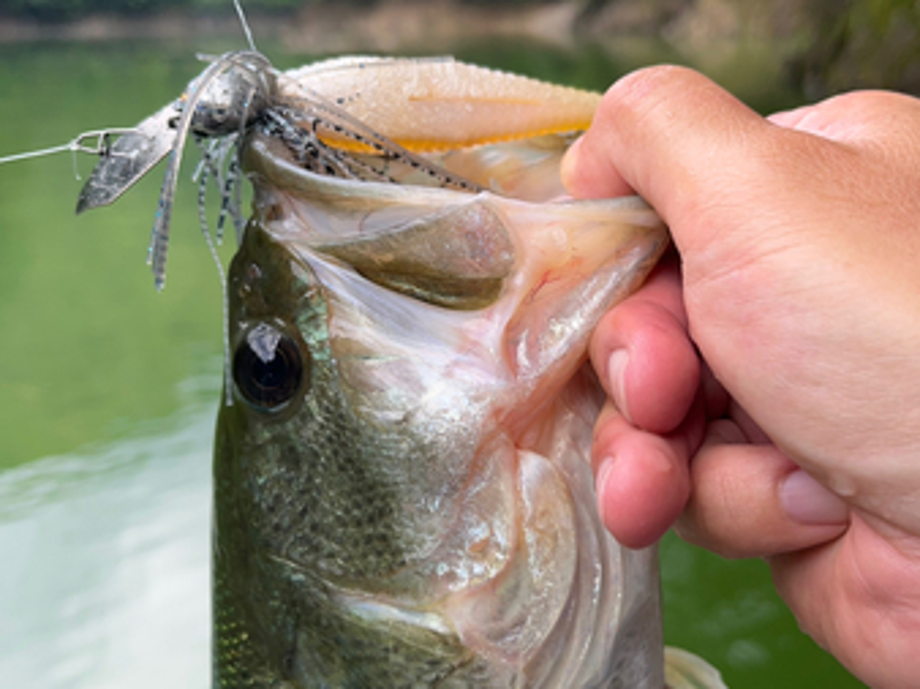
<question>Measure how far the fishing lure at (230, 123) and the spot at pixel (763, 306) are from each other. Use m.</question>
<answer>0.13 m</answer>
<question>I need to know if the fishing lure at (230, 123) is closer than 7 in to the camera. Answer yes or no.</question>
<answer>no</answer>
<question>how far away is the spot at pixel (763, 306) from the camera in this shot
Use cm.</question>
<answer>26 cm</answer>
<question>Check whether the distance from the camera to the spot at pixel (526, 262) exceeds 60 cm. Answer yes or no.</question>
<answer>no</answer>
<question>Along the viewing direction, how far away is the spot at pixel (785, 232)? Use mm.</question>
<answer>252 mm</answer>
